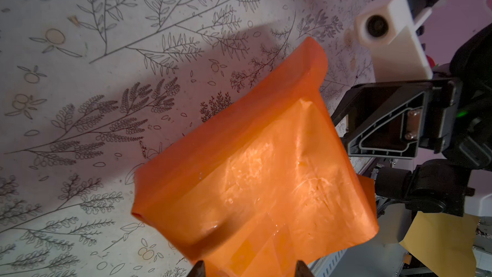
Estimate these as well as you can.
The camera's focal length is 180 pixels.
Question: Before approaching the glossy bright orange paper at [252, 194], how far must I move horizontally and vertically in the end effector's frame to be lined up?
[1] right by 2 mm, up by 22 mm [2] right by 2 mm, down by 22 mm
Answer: 1

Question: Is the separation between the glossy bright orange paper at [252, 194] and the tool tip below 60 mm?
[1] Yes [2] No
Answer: 1

